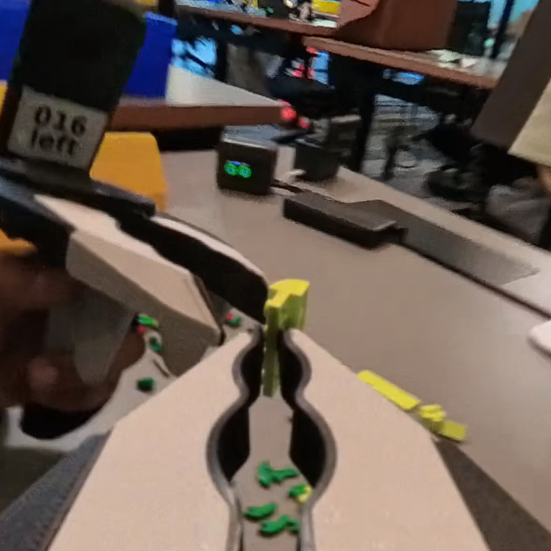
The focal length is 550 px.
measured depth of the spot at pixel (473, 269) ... 61.9 cm
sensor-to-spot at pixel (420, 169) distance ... 389.3 cm
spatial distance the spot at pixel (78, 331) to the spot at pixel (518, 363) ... 37.0 cm
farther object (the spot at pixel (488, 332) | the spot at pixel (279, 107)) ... the spot at pixel (279, 107)
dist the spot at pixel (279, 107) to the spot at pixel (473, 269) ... 53.6 cm
